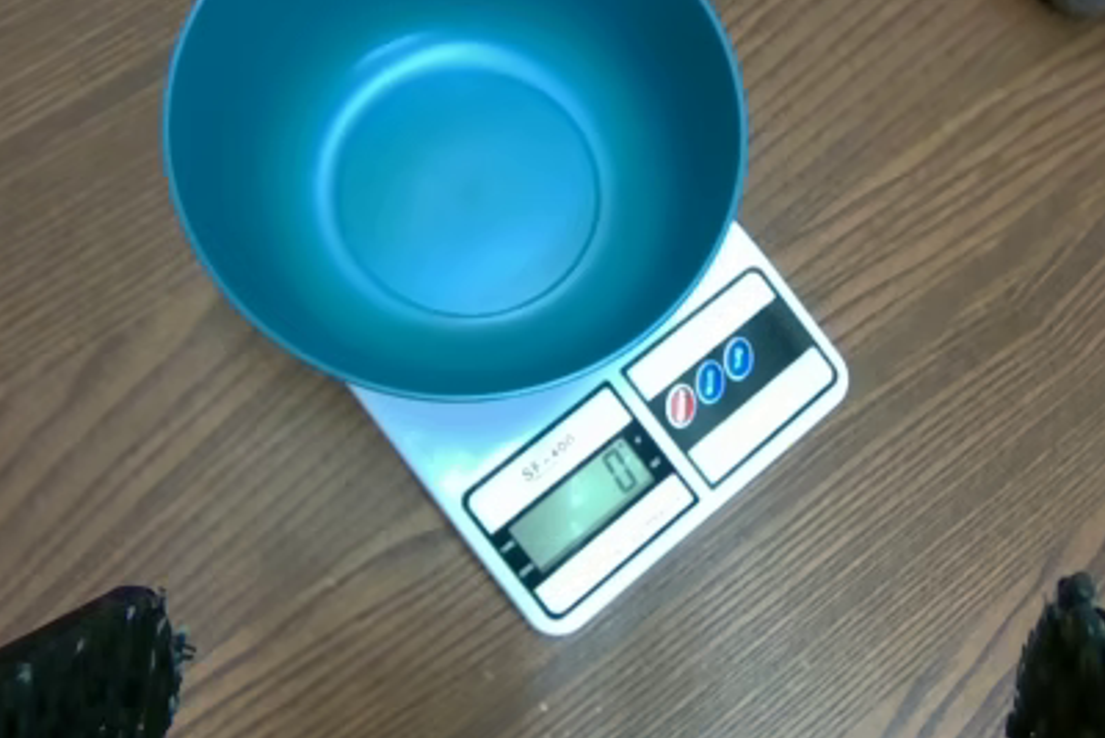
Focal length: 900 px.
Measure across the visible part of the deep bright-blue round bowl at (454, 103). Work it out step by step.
True span ≈ 16.6 cm
Edge pixels: (167, 132), (744, 132)
Apparent span = 744 − 167 = 577 px
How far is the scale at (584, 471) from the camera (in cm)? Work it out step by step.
True span ≈ 15.0 cm
Edge pixels: (452, 519), (777, 275)
Apparent span = √((777 − 452)² + (519 − 275)²) = 406 px
Distance from the camera = focal length × true span / apparent span = 900 × 15.0 / 406 = 33.3 cm
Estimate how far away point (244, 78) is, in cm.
27.8
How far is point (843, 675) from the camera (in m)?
0.335
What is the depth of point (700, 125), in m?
0.293
